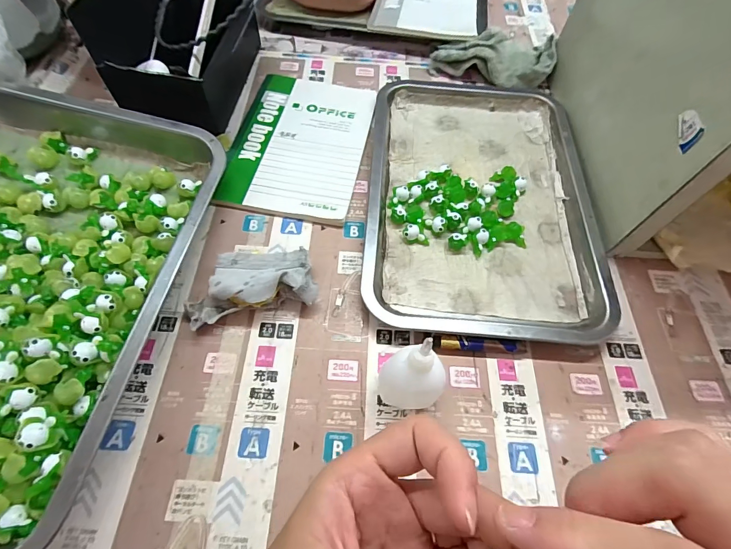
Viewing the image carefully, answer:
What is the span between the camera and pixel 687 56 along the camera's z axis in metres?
0.290

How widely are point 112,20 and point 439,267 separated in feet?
1.320

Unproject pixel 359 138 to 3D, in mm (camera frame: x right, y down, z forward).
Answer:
(-7, -151, 417)

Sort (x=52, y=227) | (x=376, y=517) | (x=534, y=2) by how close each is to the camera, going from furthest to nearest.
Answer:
(x=534, y=2), (x=52, y=227), (x=376, y=517)

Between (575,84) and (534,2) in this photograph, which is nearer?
(575,84)

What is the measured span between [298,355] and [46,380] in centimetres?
16.9

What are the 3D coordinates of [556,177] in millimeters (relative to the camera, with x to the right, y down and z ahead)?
(203, -102, 399)

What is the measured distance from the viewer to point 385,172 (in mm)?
390

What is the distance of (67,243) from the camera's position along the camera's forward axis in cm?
31.4

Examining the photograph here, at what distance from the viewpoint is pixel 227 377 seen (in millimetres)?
289

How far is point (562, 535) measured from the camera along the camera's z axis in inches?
4.17

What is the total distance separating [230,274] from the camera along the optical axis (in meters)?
0.307

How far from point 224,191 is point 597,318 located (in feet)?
1.185

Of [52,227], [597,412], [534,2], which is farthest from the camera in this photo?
[534,2]

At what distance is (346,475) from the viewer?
0.145m

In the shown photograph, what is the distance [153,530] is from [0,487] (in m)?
0.096

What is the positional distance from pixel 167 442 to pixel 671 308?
1.401 ft

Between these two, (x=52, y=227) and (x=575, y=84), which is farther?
(x=575, y=84)

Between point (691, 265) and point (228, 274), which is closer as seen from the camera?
point (228, 274)

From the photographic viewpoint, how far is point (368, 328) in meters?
0.313

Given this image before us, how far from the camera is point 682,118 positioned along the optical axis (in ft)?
0.918

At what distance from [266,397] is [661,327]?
33.6 cm

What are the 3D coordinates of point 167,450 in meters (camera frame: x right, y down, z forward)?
(-0.138, 0.123, 0.263)
